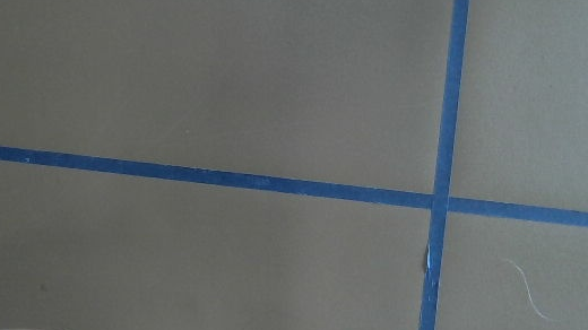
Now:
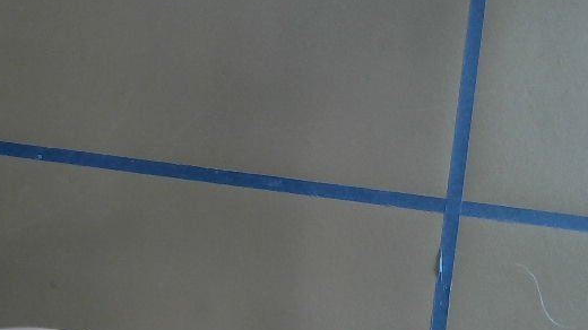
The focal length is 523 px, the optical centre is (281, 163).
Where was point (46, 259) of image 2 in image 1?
[36, 262]
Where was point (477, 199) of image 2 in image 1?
[464, 195]
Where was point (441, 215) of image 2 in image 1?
[429, 211]
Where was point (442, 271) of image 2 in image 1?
[430, 267]
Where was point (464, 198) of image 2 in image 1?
[450, 194]
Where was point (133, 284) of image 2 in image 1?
[123, 285]
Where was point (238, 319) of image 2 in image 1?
[228, 318]
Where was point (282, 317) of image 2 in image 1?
[272, 315]
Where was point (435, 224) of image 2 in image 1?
[423, 220]
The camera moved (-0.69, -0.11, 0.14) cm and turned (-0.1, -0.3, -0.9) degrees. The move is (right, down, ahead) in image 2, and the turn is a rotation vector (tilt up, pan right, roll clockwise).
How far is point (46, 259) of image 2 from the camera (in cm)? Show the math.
Match in image 1: (36, 262)
Lens distortion: small
With the camera's turn undone = (36, 262) rotated by (0.1, 0.3, 0.9) degrees = (38, 257)
Shift in x = 38 − 46 = -8 px, too small to triangulate
Depth ≈ 36.6 cm
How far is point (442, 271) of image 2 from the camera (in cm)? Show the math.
Match in image 1: (430, 267)
Lens distortion: small
With the camera's turn undone = (430, 267) rotated by (0.1, 0.3, 0.9) degrees = (431, 269)
Shift in x = 431 − 442 = -11 px
Pixels from centre = 431 − 281 = 150 px
Depth = (focal length × move right − pixels from centre × move ahead) / shift = (523 × (-0.69) − 150 × 0.14) / (-11) = (-360.87 − 21) / (-11) = -381.87 / (-11) = 34.7 cm
